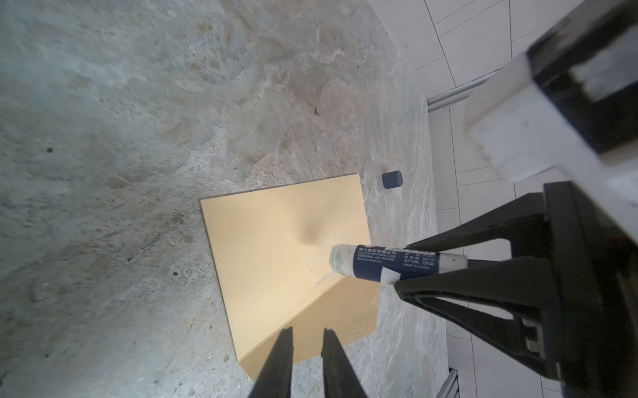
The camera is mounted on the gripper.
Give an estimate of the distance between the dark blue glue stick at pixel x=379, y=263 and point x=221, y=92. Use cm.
About 17 centimeters apart.
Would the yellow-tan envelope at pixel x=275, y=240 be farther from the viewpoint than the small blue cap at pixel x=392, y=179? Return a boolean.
False
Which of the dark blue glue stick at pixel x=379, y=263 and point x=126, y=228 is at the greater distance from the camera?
That would be the dark blue glue stick at pixel x=379, y=263.
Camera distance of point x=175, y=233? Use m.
Its depth is about 0.14 meters.
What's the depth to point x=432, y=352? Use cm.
48 centimeters, roughly.
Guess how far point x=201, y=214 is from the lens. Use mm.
It's about 152 millimeters away.
